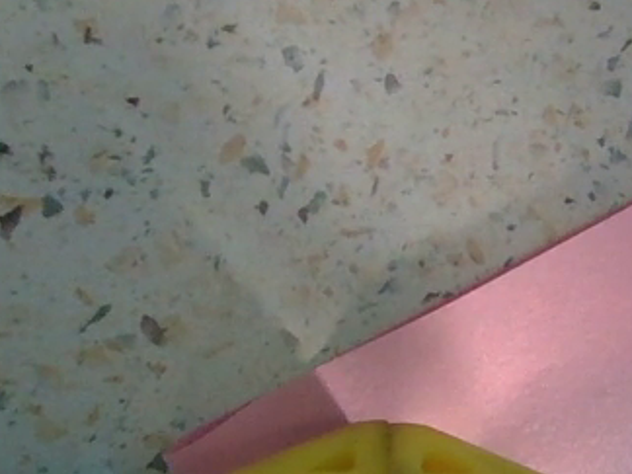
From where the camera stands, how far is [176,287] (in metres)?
0.086

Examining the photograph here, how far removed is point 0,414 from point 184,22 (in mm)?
45

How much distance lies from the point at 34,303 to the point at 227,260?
20 mm

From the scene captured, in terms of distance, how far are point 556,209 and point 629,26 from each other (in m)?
0.027

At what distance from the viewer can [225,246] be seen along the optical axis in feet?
0.285

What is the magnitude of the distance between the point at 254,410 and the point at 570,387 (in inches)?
1.72

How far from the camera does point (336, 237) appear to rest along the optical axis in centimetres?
9.1

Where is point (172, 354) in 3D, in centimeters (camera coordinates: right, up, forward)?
(-1.6, -1.3, 8.7)

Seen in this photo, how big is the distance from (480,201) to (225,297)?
0.112 feet

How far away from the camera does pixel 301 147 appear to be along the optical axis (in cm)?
8.8

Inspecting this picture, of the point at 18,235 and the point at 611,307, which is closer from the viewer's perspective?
the point at 18,235

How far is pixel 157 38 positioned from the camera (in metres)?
0.081

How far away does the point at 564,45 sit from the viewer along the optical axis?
0.317 feet

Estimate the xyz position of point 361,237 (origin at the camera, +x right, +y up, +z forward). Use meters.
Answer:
(0.006, 0.000, 0.092)

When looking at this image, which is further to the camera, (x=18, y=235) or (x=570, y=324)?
(x=570, y=324)

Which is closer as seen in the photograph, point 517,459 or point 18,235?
point 18,235

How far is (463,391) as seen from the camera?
0.098 metres

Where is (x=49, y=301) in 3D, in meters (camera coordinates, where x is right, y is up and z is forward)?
(-0.028, -0.007, 0.082)

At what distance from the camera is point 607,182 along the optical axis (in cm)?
10.2

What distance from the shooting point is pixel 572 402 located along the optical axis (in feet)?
0.339
